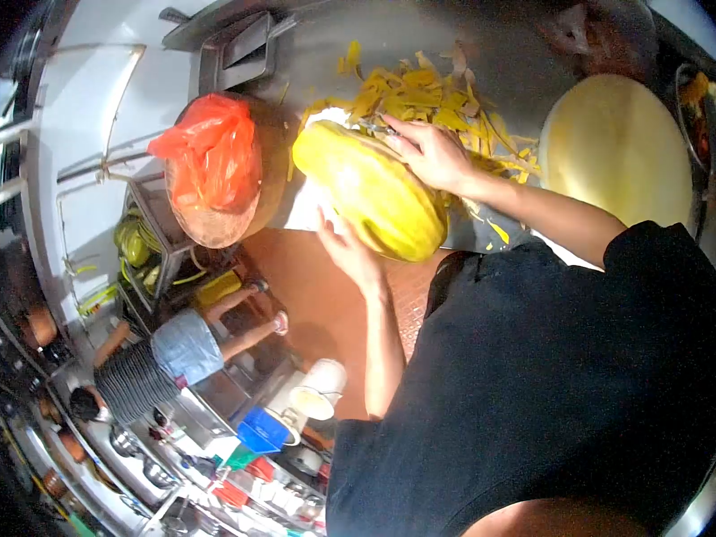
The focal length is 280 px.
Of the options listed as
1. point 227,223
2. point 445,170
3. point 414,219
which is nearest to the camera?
point 445,170

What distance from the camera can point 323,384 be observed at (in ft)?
5.62

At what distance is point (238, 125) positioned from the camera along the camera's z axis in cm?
42.5

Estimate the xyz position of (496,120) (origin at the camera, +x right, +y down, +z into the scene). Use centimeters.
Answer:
(26.5, -28.8, 43.0)

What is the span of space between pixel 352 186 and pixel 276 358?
2061 mm

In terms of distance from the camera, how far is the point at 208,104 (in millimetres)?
439

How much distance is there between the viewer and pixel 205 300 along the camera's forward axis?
1846 millimetres

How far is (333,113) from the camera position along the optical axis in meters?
0.53

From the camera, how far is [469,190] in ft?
1.02

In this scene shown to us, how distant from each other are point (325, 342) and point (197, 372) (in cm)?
93.1

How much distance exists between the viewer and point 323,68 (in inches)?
19.64

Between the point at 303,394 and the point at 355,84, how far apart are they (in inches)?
71.45

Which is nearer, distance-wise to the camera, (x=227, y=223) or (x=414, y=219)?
(x=414, y=219)

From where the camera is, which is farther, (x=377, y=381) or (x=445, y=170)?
(x=377, y=381)

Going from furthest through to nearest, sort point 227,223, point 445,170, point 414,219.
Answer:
point 227,223, point 414,219, point 445,170

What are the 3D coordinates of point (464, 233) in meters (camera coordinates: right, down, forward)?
(0.221, -0.072, 0.540)

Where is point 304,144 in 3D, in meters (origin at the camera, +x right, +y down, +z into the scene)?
(-0.096, -0.217, 0.442)

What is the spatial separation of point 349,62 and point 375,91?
10.5 cm

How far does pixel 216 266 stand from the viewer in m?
1.80

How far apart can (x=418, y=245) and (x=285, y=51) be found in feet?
1.88

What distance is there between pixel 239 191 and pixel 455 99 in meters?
0.49

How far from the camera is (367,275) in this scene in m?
0.41
